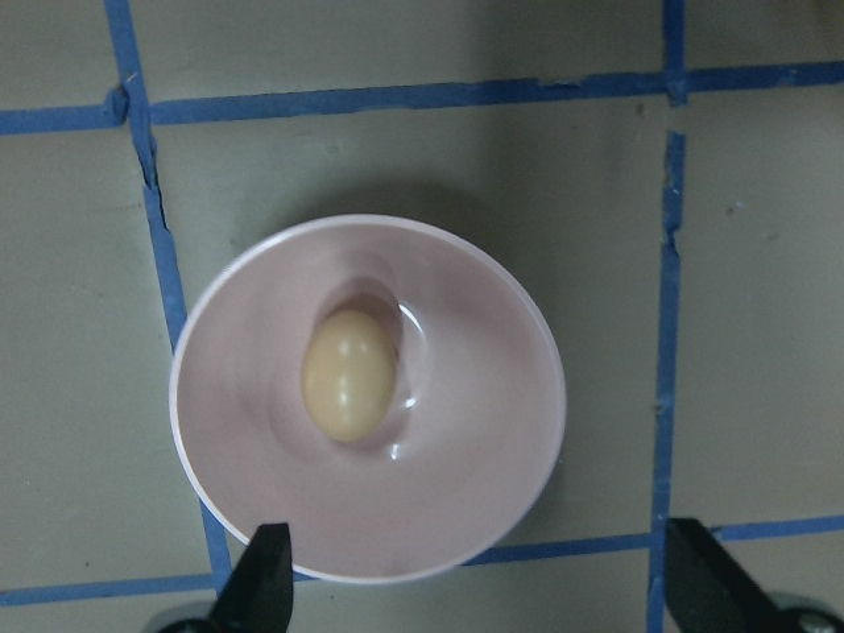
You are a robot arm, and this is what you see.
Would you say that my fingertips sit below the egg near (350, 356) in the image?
Yes

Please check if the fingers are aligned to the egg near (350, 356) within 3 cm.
No

